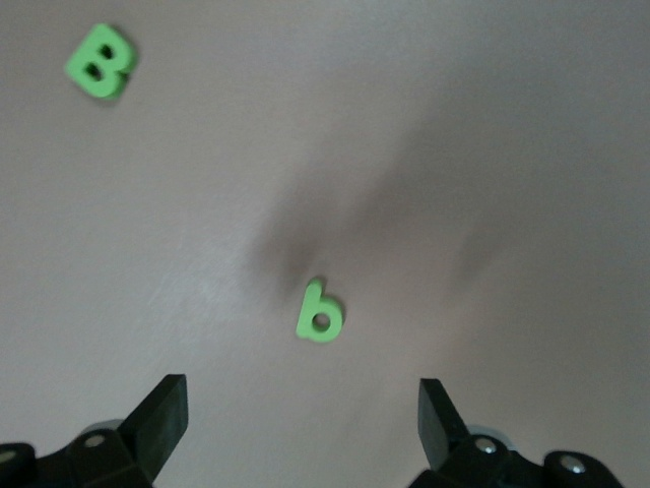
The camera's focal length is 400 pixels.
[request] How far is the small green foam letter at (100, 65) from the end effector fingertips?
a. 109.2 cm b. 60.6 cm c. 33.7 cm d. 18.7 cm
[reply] d
